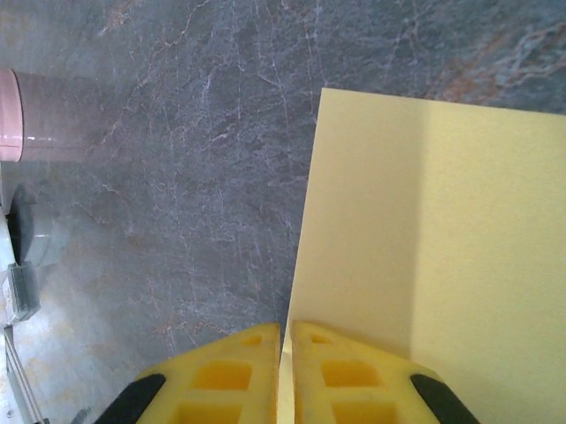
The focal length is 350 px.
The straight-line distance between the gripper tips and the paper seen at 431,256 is 46mm.
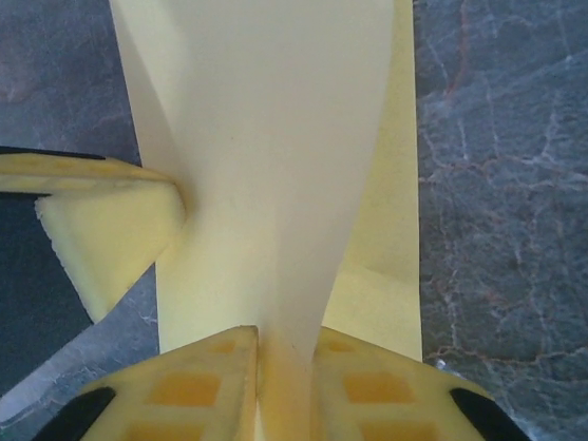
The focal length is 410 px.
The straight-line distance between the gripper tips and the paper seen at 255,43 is 77mm.
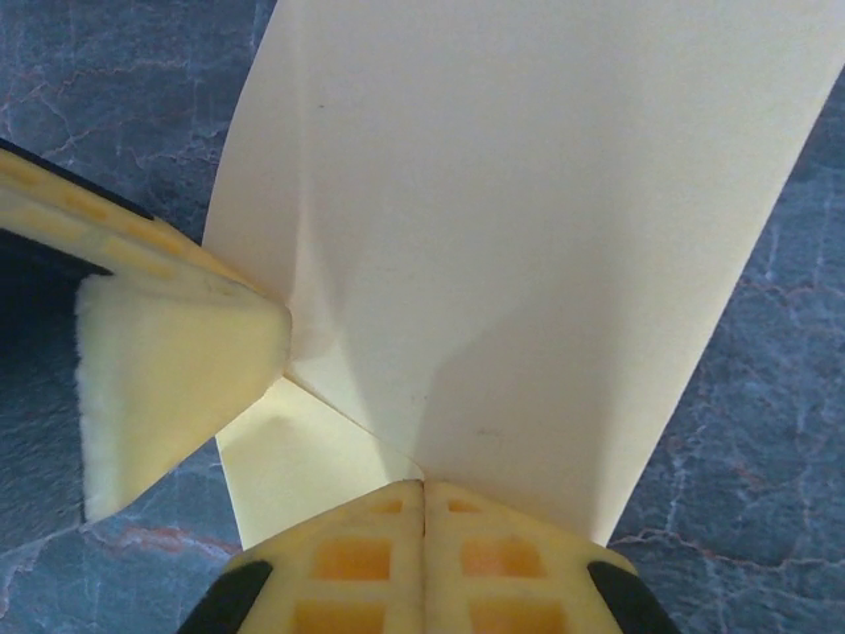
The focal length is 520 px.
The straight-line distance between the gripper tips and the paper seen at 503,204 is 56mm.
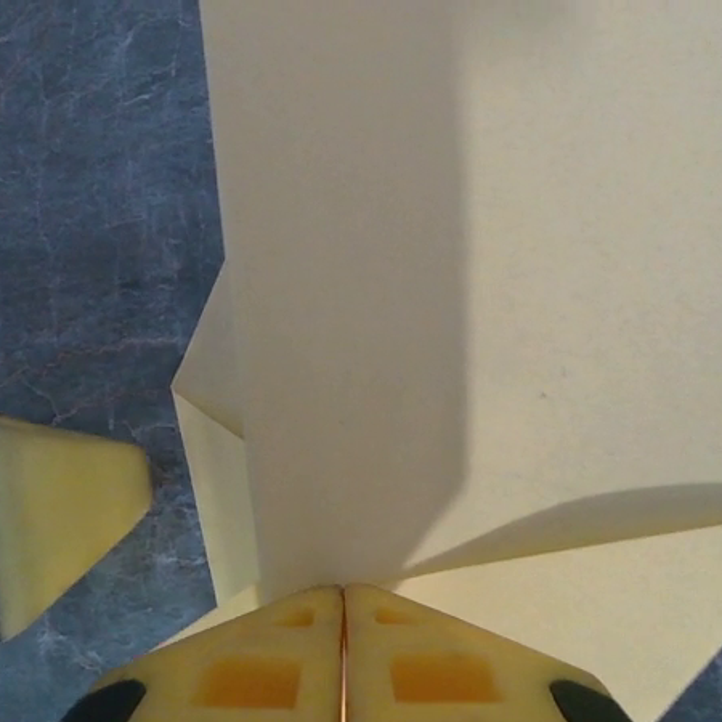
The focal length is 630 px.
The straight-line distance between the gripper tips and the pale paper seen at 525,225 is 76mm.
